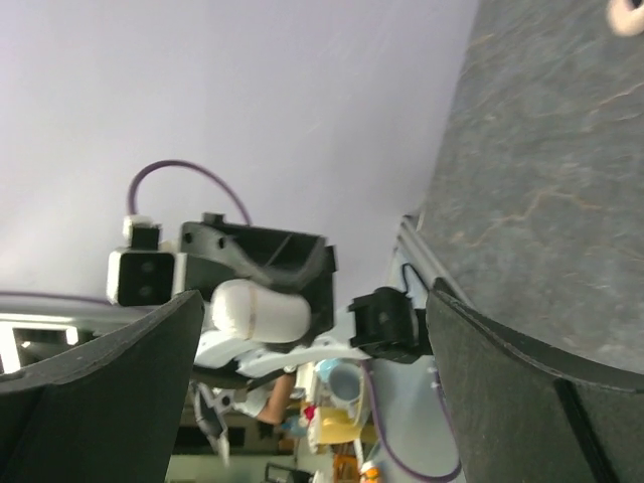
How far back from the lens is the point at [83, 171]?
27.1 in
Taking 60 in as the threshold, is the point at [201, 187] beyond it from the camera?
no
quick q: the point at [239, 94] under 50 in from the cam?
yes
